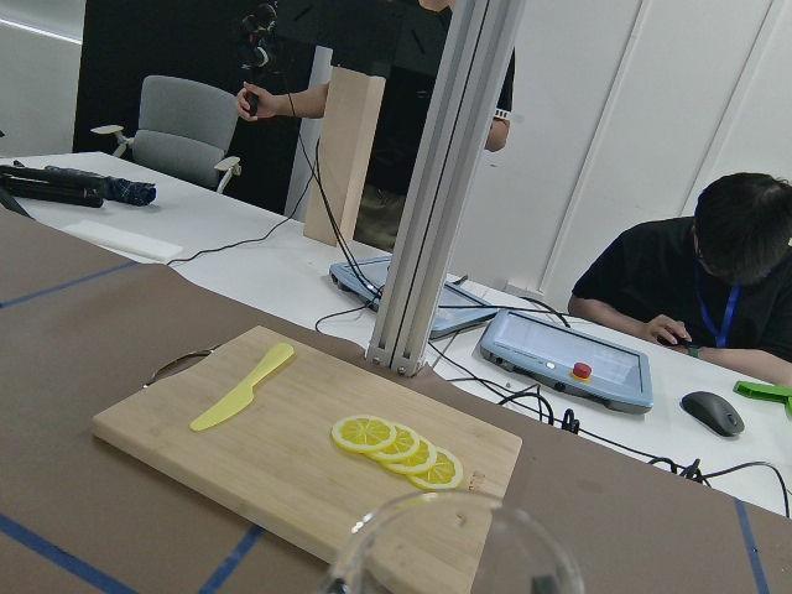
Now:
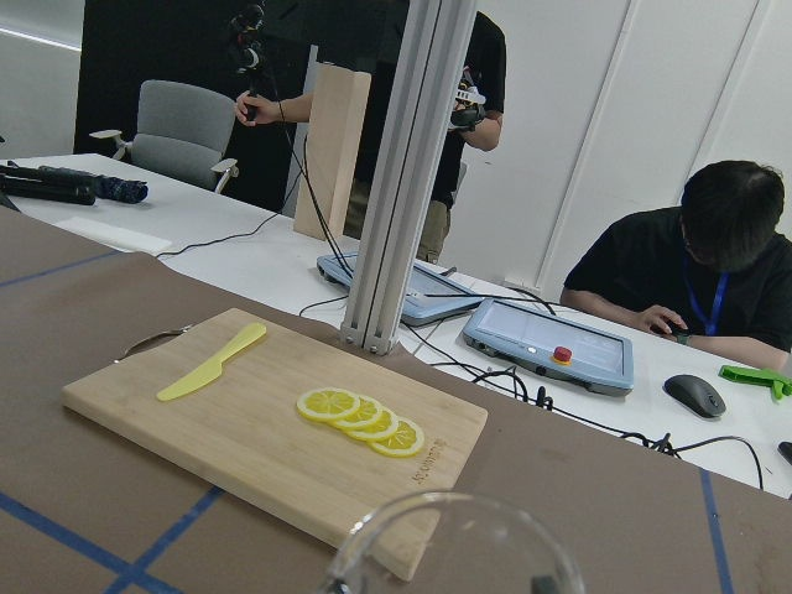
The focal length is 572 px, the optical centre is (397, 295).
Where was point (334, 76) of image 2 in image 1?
[349, 79]
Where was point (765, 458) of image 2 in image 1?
[788, 482]
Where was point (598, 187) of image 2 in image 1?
[603, 192]
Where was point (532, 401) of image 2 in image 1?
[558, 422]
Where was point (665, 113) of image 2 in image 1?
[672, 119]
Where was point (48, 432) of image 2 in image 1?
[80, 465]
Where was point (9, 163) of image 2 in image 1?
[15, 163]
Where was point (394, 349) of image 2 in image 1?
[422, 370]
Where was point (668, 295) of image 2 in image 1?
[678, 305]
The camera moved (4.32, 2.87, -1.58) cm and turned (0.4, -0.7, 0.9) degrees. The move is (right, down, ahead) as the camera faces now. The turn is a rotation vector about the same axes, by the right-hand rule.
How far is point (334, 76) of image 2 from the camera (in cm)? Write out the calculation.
In image 1: (349, 79)
Lens distortion: small
Corrected for the turn = (349, 79) rotated by (-0.4, 0.7, -0.9) degrees = (353, 84)
Disparity in x = 353 - 334 = 19 px
Pixels from centre = 353 - 397 = -44 px
Depth = (focal length * move right - pixels from centre * move ahead) / disparity = (572 * 4.32 - (-44) * (-1.58)) / 19 = (2471.04 - 69.52) / 19 = 2401.52 / 19 = 126.4 cm
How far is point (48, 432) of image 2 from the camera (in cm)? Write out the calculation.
In image 1: (80, 465)
Lens distortion: small
Corrected for the turn = (80, 465) rotated by (-0.4, 0.7, -0.9) degrees = (91, 473)
Disparity in x = 91 - 48 = 43 px
Pixels from centre = 91 - 397 = -306 px
Depth = (focal length * move right - pixels from centre * move ahead) / disparity = (572 * 4.32 - (-306) * (-1.58)) / 43 = (2471.04 - 483.48) / 43 = 1987.56 / 43 = 46.2 cm
